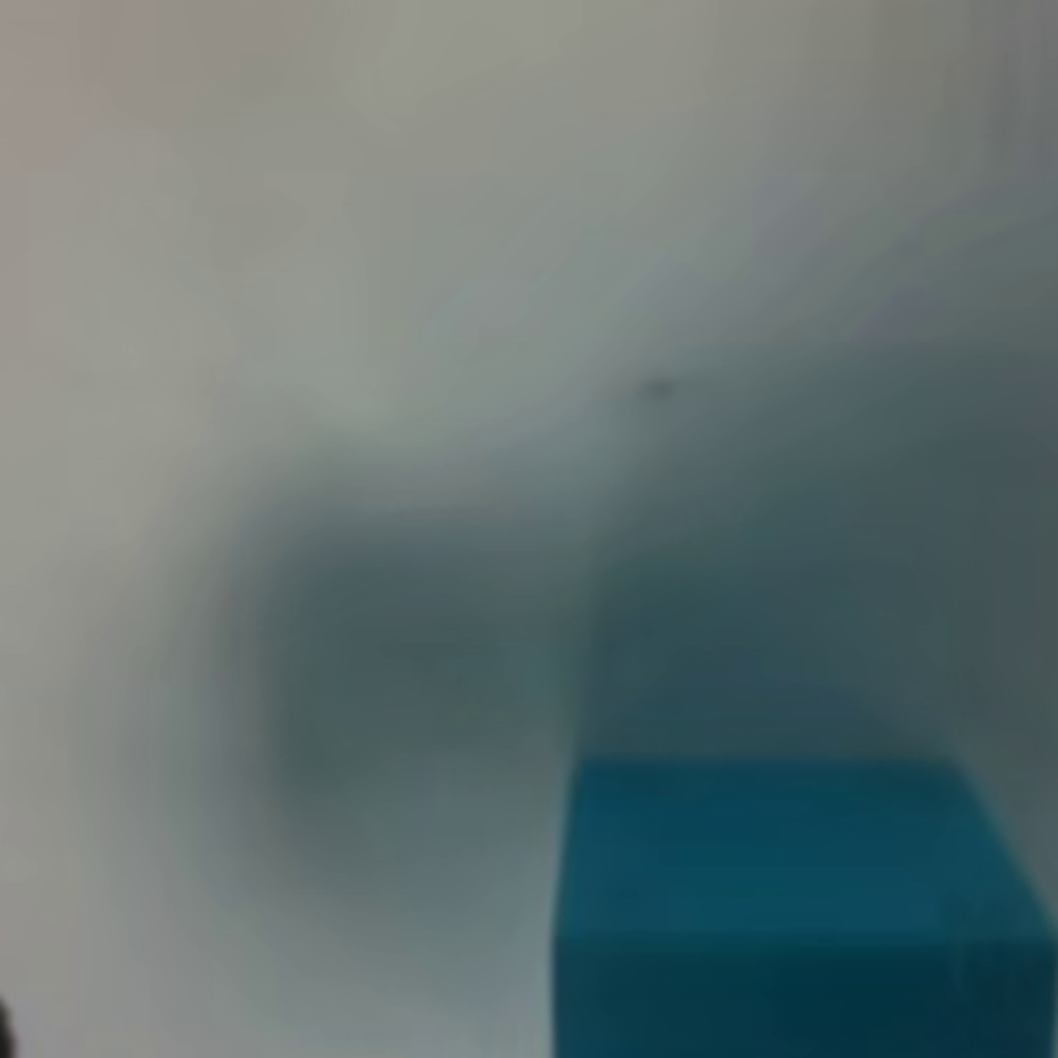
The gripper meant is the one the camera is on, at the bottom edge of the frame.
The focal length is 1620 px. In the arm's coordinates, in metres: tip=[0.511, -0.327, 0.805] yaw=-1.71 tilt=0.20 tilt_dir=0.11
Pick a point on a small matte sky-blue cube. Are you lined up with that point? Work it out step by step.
Small matte sky-blue cube: pixel (800, 1016)
Where the gripper would land: (621, 1003)
Offset right in the picture ≈ 0.013 m
Offset up in the picture ≈ -0.001 m
Picture right, in the arm's axes = (cos(yaw), sin(yaw)) = (cos(-1.71), sin(-1.71)) = (-0.139, -0.990)
Picture up, in the arm's axes = (-sin(yaw), cos(yaw)) = (0.990, -0.139)
Move = offset right * picture right + offset up * picture up = 0.013 * (-0.139, -0.990) + (-0.001) * (0.990, -0.139) = (-0.003, -0.013) m
Target = tip + move = (0.511, -0.327) + (-0.003, -0.013) = (0.508, -0.340) m
Distance to move = sqrt((-0.003)^2 + (-0.013)^2) = 0.013 m
Lined up (within 0.02 m)? 0.013 < 0.02, so yes
